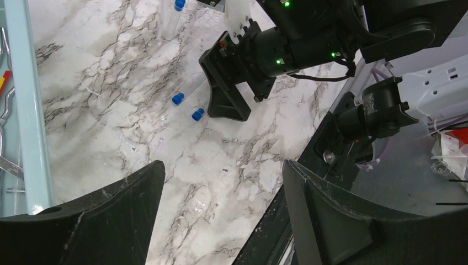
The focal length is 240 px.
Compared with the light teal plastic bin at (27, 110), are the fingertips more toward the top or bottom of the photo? Bottom
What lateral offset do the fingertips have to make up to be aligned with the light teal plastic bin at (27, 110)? Left: 0.135 m
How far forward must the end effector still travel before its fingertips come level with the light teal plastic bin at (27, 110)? 0.037 m
